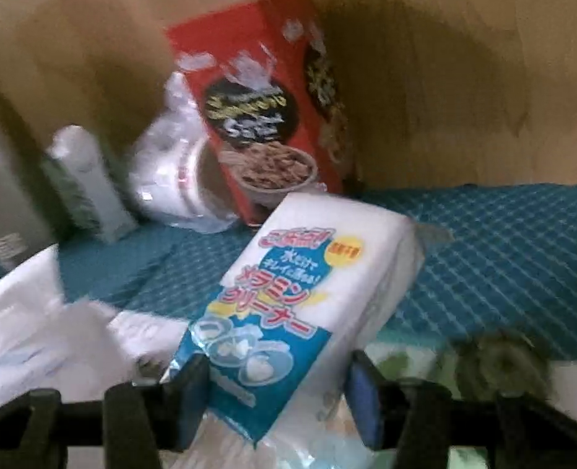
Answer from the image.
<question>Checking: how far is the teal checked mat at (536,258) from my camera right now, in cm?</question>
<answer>27.3 cm.</answer>
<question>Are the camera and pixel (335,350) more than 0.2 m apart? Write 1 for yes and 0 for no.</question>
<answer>0</answer>
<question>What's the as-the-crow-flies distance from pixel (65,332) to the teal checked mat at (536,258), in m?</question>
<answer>0.292 m.</answer>
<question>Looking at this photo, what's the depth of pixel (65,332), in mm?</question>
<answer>229 mm.</answer>
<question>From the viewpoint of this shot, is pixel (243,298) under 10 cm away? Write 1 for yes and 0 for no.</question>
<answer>0</answer>
